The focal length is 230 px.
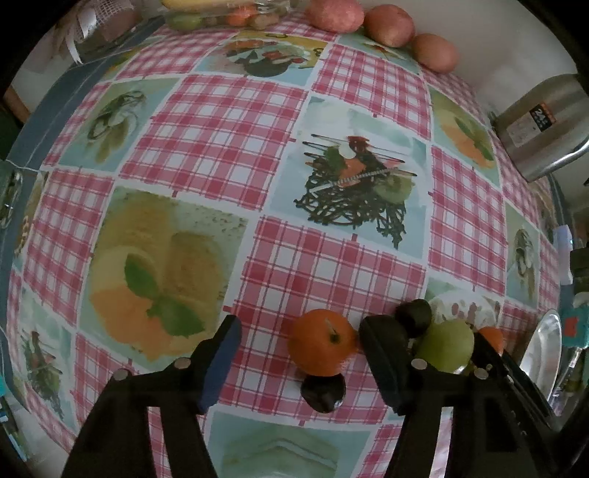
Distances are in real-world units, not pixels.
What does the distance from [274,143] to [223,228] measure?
0.232 feet

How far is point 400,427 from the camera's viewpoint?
0.128m

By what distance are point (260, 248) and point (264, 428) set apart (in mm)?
119

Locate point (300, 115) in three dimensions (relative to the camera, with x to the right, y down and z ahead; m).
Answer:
(0.002, -0.113, 0.152)

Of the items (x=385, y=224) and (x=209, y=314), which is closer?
(x=209, y=314)

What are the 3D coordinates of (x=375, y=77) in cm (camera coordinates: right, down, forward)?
(8.2, -19.4, 17.2)

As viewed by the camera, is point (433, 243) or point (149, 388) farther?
point (433, 243)

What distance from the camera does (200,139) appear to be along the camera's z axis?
138 mm

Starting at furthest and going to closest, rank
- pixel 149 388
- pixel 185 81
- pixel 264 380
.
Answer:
pixel 185 81 > pixel 264 380 > pixel 149 388

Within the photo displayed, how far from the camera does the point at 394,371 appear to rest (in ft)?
0.230

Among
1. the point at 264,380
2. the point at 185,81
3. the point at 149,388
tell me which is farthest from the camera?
the point at 185,81

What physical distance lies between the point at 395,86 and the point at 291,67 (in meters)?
0.112

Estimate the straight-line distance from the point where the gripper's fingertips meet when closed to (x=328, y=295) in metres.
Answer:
0.023

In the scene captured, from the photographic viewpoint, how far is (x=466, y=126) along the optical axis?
0.186 metres

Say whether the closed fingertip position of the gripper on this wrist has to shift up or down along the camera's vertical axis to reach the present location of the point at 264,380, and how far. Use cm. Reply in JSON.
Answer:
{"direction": "down", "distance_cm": 3.9}

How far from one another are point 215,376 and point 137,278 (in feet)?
0.305

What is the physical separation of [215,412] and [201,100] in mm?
236

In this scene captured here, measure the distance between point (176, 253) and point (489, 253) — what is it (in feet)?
0.866

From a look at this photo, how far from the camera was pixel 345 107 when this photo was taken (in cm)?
15.9

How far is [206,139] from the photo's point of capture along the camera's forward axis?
13.9cm

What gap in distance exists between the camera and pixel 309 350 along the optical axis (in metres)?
0.104

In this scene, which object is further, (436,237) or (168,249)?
(436,237)

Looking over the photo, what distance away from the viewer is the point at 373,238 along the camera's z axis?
0.474ft

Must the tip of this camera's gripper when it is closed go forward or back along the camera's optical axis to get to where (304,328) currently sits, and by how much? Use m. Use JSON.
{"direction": "back", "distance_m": 0.024}

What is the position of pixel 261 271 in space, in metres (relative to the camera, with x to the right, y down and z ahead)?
(-0.022, 0.007, 0.132)

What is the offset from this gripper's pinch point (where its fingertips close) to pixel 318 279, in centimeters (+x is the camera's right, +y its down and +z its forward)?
(1.3, -2.2, 0.6)

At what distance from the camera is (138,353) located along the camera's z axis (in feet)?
0.367
